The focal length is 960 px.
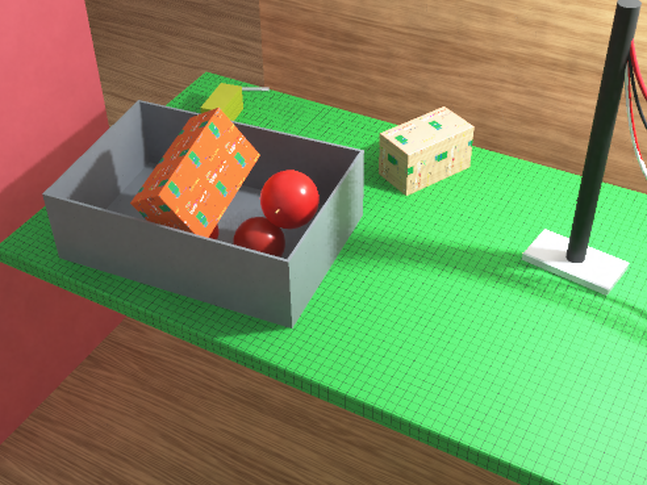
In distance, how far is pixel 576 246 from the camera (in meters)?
1.337

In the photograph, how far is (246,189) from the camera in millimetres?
1516

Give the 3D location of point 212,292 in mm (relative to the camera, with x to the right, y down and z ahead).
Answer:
(-152, 68, 1309)

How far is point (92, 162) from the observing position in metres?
1.419

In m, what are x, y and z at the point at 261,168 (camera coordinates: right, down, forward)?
(-0.097, -0.114, 1.487)

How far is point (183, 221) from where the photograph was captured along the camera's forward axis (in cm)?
126.4

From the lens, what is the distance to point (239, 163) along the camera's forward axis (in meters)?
1.350

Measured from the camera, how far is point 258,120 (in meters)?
1.671

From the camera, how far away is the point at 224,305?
1316mm

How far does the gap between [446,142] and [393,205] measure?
12.5 cm

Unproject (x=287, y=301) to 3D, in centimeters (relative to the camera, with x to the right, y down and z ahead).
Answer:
(-4.8, 7.8, 125.8)

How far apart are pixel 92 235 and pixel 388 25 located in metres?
0.752

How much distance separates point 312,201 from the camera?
131.3 cm

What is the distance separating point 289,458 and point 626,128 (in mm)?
943

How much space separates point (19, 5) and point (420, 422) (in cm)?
107.6

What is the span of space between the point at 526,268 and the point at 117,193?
0.636m

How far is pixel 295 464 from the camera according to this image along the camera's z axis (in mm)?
2014
